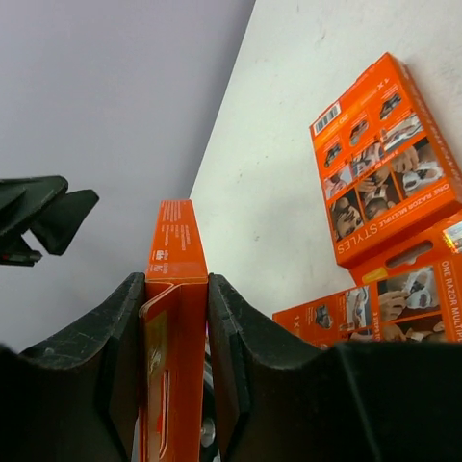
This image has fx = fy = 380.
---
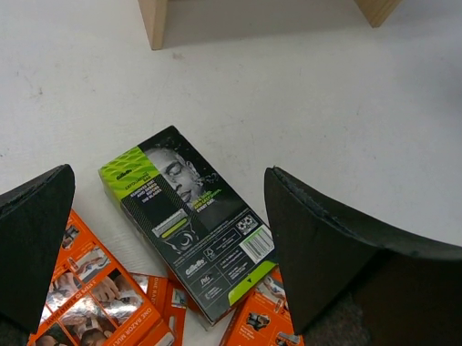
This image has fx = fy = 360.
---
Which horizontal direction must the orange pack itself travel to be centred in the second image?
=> Right.
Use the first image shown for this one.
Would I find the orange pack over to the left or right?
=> Right.
